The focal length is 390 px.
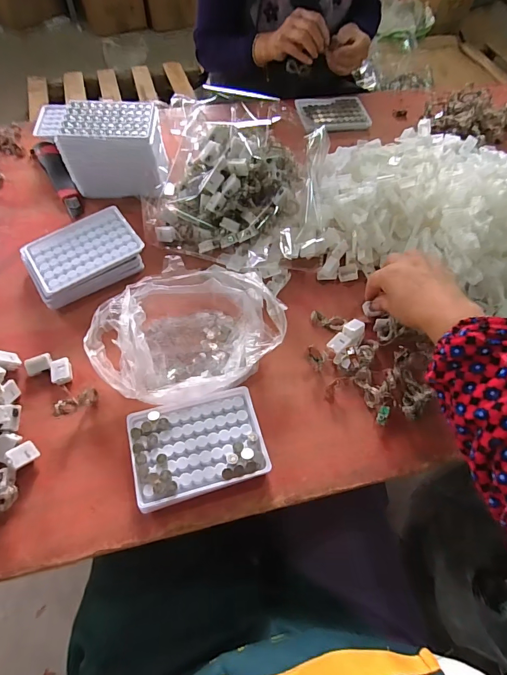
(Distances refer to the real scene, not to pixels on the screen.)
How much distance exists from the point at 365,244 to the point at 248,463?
1.102 ft

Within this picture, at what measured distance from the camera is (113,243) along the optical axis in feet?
1.644

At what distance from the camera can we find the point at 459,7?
1827 mm

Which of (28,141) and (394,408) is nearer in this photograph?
(394,408)

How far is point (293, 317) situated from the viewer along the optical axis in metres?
0.501

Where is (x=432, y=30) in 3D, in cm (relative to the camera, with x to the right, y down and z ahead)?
(87.3, -149.7, 189.1)

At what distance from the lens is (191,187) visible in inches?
21.17

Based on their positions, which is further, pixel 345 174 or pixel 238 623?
pixel 345 174

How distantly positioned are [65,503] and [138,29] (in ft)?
7.552

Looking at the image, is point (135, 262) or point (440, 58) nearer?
point (135, 262)

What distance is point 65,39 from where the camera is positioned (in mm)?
1929

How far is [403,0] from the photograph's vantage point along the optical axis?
1892mm

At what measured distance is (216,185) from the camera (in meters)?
0.527

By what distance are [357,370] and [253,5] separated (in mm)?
843

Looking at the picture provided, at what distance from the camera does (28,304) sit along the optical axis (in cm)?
50.1

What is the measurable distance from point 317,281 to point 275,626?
39.8 cm

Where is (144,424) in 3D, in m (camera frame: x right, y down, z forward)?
(-0.111, 0.088, 0.396)

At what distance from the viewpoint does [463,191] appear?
1.715ft

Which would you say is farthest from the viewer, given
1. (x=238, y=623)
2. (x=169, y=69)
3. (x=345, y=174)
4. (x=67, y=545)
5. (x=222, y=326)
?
(x=169, y=69)

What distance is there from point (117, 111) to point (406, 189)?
430 millimetres

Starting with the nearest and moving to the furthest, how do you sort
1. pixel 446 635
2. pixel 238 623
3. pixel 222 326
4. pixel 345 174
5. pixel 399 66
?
pixel 238 623
pixel 222 326
pixel 345 174
pixel 446 635
pixel 399 66

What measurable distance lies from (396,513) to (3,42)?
2.642 metres

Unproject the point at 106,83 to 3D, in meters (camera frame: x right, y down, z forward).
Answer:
(-0.588, -1.021, 1.559)
